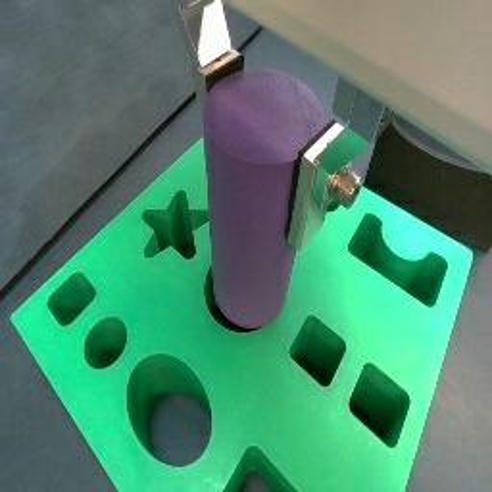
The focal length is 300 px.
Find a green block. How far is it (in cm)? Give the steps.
Location: (116, 394)
Edge pixels: (44, 282), (433, 395)
Apparent size = √((433 - 44)² + (395 - 282)²) = 405 px
Actual size ≈ 25.6 cm
Depth = focal length · actual size / apparent size = 300 · 25.6 / 405 = 19.0 cm
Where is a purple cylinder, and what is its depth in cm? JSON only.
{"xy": [262, 193], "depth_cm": 11.6}
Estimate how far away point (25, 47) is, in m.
0.292
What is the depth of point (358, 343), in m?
0.184
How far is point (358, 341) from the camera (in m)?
0.185
